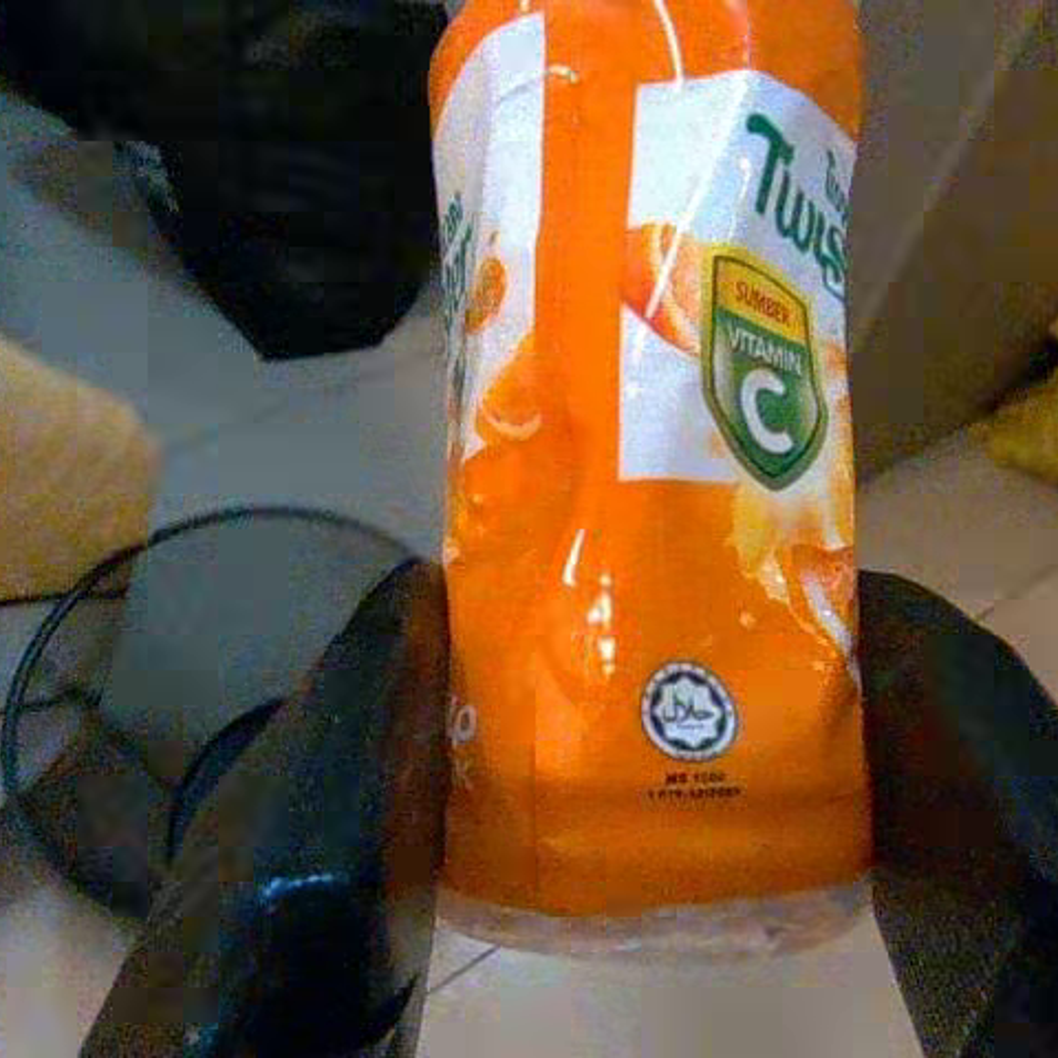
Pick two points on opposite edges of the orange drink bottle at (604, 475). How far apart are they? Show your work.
Real size: about 4.1 cm
Edge pixels: (448, 477), (851, 473)
Apparent size = sqrt((851 - 448)^2 + (477 - 473)^2) = 403 px
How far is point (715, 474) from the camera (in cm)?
8.1
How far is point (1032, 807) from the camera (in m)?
0.062
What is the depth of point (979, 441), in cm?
92.5
